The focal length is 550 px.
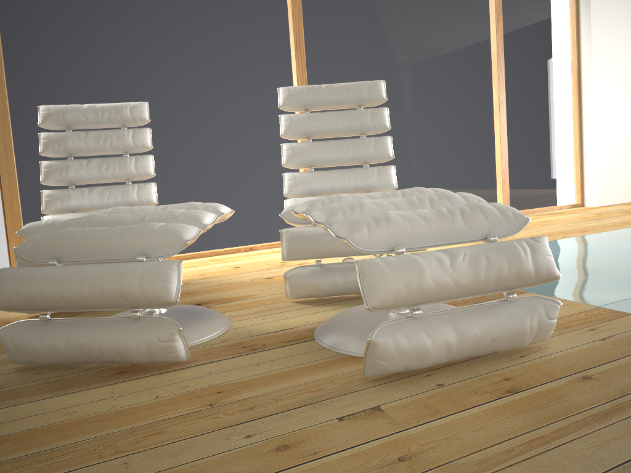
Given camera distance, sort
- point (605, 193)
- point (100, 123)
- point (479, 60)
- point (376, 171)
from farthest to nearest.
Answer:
point (605, 193) → point (479, 60) → point (100, 123) → point (376, 171)

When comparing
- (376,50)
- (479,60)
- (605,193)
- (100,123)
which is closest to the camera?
(100,123)

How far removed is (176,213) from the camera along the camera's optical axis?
5.76 feet

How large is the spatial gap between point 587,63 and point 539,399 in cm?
470

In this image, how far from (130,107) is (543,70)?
368 cm

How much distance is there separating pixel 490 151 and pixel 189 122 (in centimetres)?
258

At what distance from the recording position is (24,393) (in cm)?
141

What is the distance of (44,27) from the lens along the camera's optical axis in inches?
124

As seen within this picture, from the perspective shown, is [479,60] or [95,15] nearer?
[95,15]

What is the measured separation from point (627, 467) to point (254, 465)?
24.6 inches

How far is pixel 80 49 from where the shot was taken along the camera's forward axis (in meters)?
3.25

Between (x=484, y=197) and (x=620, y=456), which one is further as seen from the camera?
(x=484, y=197)

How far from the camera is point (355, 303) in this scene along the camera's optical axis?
82.4 inches

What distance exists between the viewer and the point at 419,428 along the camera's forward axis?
1.07 m

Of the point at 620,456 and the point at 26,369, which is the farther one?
the point at 26,369

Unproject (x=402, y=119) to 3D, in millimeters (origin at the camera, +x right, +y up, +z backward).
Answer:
(677, 790, -4273)

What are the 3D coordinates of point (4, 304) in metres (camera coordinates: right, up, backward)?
(-0.88, -0.24, -1.54)

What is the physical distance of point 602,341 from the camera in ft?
4.88

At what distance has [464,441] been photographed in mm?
1009

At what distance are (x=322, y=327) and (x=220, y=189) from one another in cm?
212

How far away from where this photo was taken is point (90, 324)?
1.53 metres

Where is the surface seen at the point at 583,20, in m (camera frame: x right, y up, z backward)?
(2.45, 1.83, -4.99)

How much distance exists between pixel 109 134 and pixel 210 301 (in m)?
1.19
